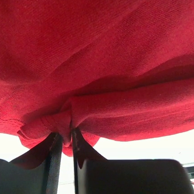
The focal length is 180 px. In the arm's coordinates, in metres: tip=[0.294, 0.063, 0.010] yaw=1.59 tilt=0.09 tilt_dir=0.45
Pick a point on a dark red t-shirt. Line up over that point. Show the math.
Dark red t-shirt: at (74, 64)
Spot straight below the gripper: (66, 126)
Offset right in the picture ≈ 0.006 m
Offset up in the picture ≈ 0.067 m
Picture right, in the arm's axes = (cos(yaw), sin(yaw)) = (cos(1.59), sin(1.59)) = (-0.019, 1.000)
Picture up, in the arm's axes = (-sin(yaw), cos(yaw)) = (-1.000, -0.019)
Move = offset right · picture right + offset up · picture up = 0.006 · (-0.019, 1.000) + 0.067 · (-1.000, -0.019) = (-0.067, 0.005) m
Target = tip + move = (0.294, 0.063) + (-0.067, 0.005) = (0.227, 0.068) m
Length of the move = √((-0.067)² + 0.005²) = 0.067 m
Lined up to begin with (within 0.02 m)? 0.067 ≥ 0.02, so no
